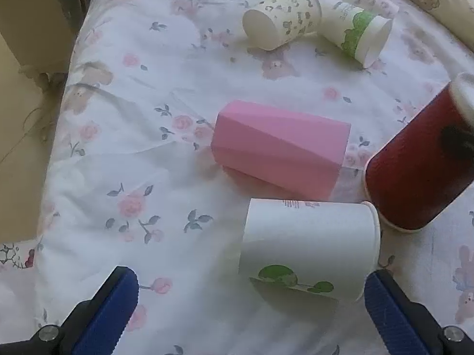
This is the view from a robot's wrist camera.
Suppose the gripper picks items starting from the bottom of the frame and working up. Which of the inverted red cup @ 424,169 or the white paper cup @ 308,254 does it pick second?
the inverted red cup
Turn the image a quarter turn anticlockwise: which of the inverted red cup @ 424,169 or the white paper cup @ 308,254 is then nearer the right-hand edge?
the white paper cup
Picture this frame reflected across its horizontal center line. On which side of the white paper cup @ 308,254, left or right, does the inverted red cup @ 424,169 land?
right
Trading the positions of the inverted red cup @ 424,169 and the white paper cup @ 308,254, which of them, the white paper cup @ 308,254 or the inverted red cup @ 424,169, moves to the left?
the inverted red cup
